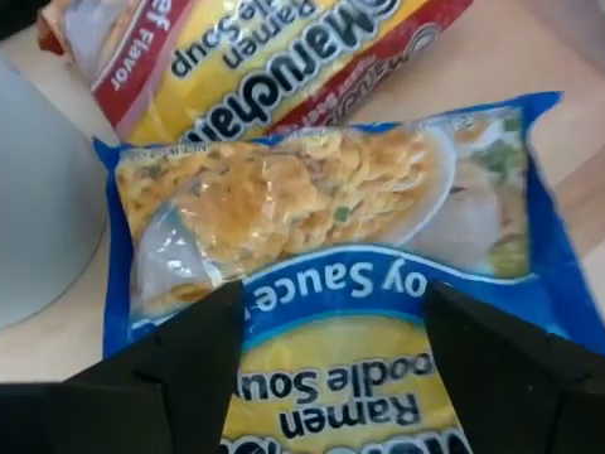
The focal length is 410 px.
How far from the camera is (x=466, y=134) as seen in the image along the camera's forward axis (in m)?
0.12

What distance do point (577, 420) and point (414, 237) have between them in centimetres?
6.5

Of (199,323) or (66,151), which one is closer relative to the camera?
(199,323)

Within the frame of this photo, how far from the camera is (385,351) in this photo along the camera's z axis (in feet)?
0.36

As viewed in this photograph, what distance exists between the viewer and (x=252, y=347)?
11.1 cm

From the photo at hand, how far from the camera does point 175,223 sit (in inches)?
4.55

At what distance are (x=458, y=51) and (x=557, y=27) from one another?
1.78 inches

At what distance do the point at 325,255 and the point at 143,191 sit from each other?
5.7 centimetres

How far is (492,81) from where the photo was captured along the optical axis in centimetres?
18.2

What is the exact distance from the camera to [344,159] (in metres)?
0.12

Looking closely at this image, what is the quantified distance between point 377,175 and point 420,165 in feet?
0.04

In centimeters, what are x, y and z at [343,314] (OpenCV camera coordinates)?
(1.1, 2.4, 11.2)

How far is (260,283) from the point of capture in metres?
0.11

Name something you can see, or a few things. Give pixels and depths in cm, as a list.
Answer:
- blue-and-yellow noodle packet (344, 303): 11.2 cm
- orange packet (255, 57): 14.5 cm

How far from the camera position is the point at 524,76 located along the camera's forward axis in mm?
182

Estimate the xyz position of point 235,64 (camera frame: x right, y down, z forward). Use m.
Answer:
(-0.024, -0.058, 0.145)

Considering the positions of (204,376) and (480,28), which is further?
(480,28)

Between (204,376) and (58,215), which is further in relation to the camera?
(58,215)
